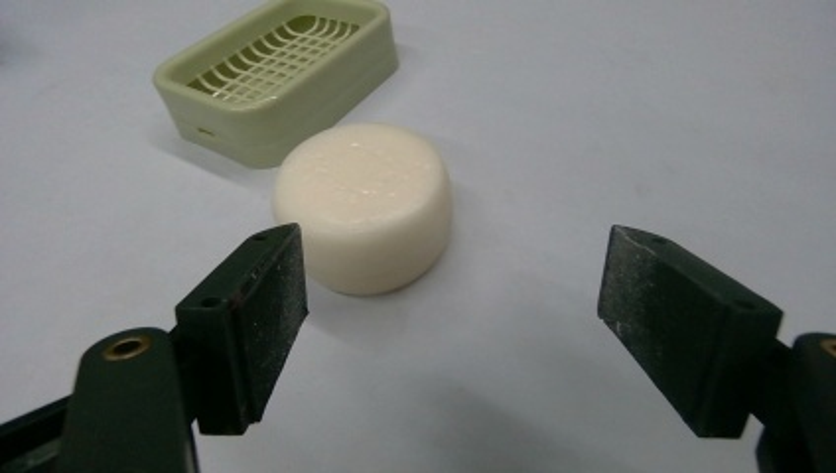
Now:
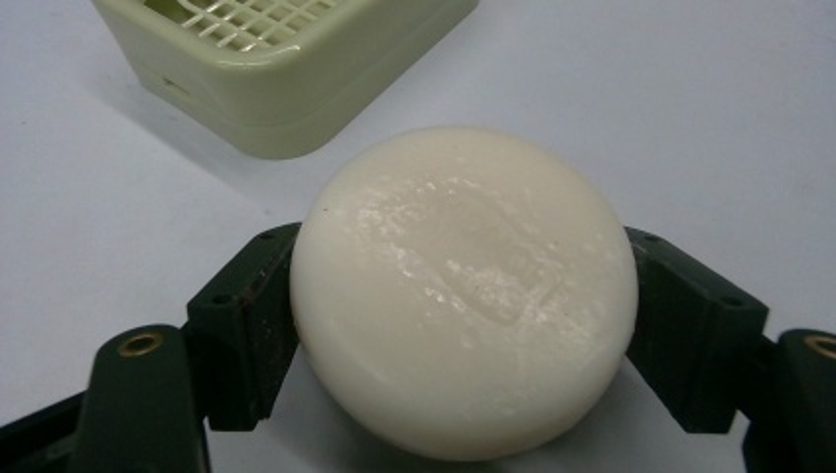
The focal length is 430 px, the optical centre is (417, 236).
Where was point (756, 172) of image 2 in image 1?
[568, 142]
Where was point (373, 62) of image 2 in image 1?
[324, 105]
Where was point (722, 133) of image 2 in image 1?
[550, 123]
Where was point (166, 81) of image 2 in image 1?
[199, 130]
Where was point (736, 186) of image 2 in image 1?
[555, 151]
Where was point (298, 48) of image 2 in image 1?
[276, 97]
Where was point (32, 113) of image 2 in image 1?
[115, 160]
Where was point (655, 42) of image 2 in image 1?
[513, 77]
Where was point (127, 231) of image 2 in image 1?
[177, 215]
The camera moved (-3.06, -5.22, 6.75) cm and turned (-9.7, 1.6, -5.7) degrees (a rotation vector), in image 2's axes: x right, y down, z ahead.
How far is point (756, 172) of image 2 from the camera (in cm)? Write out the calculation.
Same point in image 1: (568, 142)
Lens distortion: small
With the camera's turn undone = (568, 142) rotated by (9.7, -1.6, 5.7) degrees = (574, 79)
Disparity in x = 574 - 756 = -182 px
Pixels from centre = 574 - 417 = 157 px
Depth = (focal length * move right - pixels from centre * move ahead) / disparity = (430 * (-3.06) - 157 * 6.75) / (-182) = (-1315.8 - 1059.75) / (-182) = -2375.55 / (-182) = 13.1 cm
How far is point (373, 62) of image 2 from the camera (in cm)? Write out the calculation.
Same point in image 1: (324, 105)
Lens distortion: small
With the camera's turn undone = (324, 105) rotated by (9.7, -1.6, 5.7) degrees = (323, 9)
Disparity in y = 9 - 62 = -53 px
Pixels from centre = 9 - 236 = -227 px
Depth = (focal length * move down - pixels from centre * move ahead) / disparity = (430 * (-5.22) - (-227) * 6.75) / (-53) = (-2244.6 - (-1532.25)) / (-53) = -712.35 / (-53) = 13.4 cm
